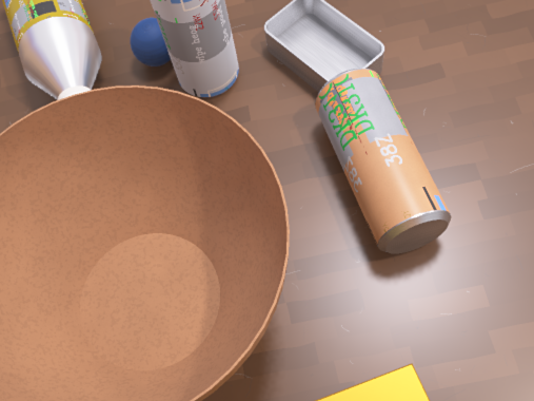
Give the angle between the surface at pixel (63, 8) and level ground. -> 36 deg
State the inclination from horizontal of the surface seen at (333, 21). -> 89 deg
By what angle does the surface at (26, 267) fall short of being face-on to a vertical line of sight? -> 56 deg
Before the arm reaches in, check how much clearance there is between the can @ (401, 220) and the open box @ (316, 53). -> 0.2 inches
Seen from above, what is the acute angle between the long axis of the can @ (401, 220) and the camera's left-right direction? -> 71 deg
